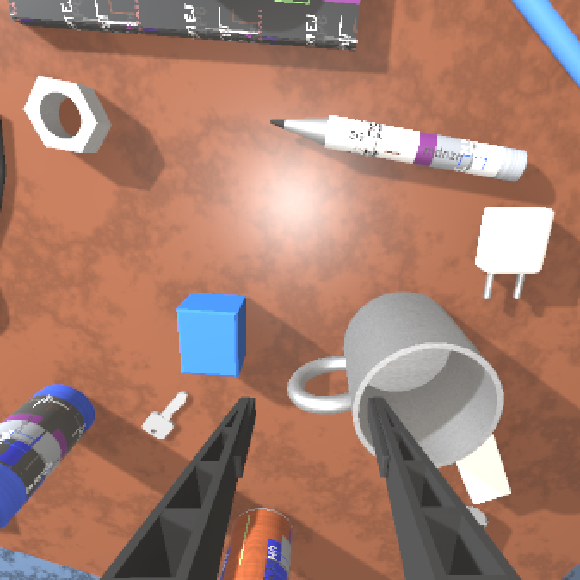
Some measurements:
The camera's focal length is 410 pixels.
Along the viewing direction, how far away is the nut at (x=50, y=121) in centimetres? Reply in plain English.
About 24.8 cm from the camera.
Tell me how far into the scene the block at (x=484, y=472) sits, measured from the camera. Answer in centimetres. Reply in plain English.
That's 27.0 cm.
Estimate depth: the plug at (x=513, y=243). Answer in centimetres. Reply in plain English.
The plug at (x=513, y=243) sits about 23.2 cm away.
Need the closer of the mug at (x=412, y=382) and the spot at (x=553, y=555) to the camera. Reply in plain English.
Looks like the mug at (x=412, y=382).
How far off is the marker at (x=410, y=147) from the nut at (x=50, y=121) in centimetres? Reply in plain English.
Just about 19.4 cm.
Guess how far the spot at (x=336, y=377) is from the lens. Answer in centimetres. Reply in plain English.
Its depth is about 29.0 cm.
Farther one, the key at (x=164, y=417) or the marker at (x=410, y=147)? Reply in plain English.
I'd go with the key.
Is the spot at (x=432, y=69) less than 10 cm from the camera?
no
